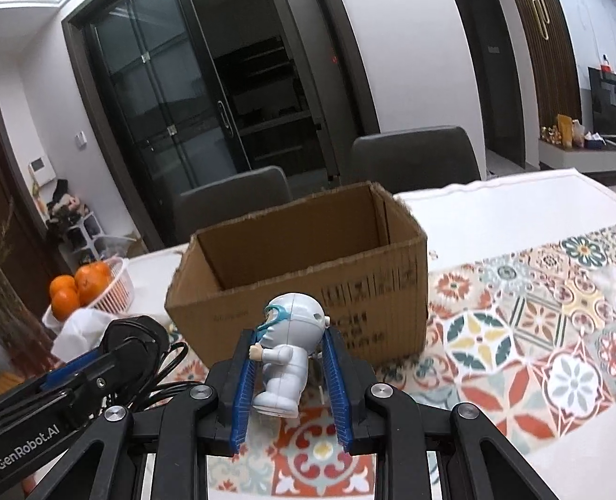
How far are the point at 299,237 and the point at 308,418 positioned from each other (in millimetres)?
214

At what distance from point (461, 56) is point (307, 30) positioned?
820mm

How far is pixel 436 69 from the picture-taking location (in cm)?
112.9

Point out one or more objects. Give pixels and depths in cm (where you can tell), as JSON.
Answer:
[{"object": "open brown cardboard box", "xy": [308, 286], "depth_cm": 22.5}, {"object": "patterned runner", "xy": [544, 329]}]

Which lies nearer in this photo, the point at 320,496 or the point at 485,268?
the point at 320,496

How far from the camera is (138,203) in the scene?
1.636 m

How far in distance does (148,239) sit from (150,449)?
76.62 inches

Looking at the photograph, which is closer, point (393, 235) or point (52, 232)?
point (393, 235)

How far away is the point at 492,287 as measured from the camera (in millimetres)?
336

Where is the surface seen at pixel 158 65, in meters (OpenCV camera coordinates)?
(-0.818, -1.059, 1.232)

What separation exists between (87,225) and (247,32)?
2.601 meters

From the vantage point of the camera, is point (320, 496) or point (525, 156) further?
point (525, 156)

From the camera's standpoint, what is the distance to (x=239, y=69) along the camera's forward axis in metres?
2.811

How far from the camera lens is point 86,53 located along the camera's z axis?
1.091 m

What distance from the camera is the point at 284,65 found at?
2812 mm

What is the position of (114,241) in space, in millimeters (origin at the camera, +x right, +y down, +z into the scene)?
(-1239, -66, 1575)

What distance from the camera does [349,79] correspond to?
1299mm

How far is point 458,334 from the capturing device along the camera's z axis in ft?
0.967
